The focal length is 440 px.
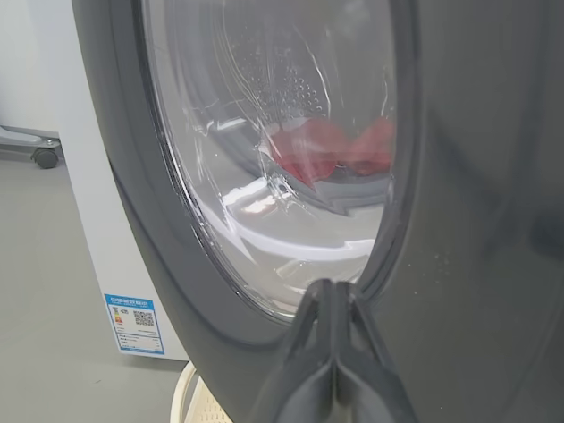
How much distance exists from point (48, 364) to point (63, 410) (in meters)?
0.095

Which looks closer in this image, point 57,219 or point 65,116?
point 65,116

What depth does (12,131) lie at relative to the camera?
4.126 feet

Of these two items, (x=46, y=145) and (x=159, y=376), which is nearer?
(x=159, y=376)

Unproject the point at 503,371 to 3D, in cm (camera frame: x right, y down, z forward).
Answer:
(6.1, 4.4, 11.1)

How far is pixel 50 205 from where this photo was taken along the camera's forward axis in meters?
1.077

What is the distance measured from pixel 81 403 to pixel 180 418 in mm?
274

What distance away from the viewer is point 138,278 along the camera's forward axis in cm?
57.4

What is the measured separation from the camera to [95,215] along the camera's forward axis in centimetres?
54.3

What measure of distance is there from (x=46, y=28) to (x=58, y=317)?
0.486 meters

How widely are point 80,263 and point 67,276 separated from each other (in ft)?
0.134

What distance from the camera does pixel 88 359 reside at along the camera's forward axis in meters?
0.675

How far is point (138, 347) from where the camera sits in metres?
0.642

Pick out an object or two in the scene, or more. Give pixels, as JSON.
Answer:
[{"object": "door", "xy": [527, 177]}, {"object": "clothes", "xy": [332, 154]}]

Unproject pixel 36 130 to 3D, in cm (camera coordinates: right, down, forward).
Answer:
(-63.4, -20.8, 124.3)

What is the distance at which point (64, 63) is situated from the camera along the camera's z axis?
460 millimetres

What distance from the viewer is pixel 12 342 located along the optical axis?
70.5 centimetres

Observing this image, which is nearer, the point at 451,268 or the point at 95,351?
the point at 451,268
